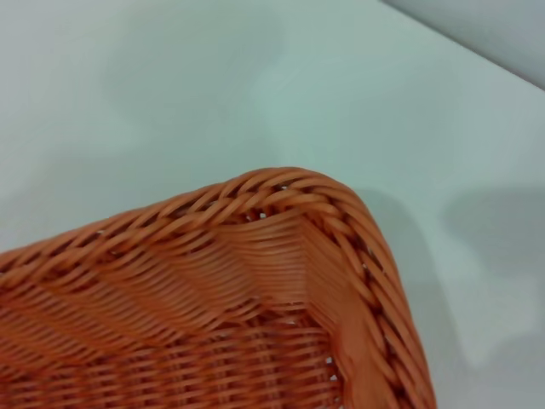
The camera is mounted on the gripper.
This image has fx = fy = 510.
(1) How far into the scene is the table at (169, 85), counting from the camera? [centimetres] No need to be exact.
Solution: Depth: 34 cm.
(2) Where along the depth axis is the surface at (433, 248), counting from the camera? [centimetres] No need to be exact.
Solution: Around 33 cm.
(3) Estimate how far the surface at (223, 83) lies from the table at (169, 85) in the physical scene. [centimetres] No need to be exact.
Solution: 3 cm or so.
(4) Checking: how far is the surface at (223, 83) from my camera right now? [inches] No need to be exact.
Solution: It's 13 in away.
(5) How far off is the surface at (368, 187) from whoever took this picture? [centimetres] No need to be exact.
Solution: The surface at (368, 187) sits about 33 cm away.
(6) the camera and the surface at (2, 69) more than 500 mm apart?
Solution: No.
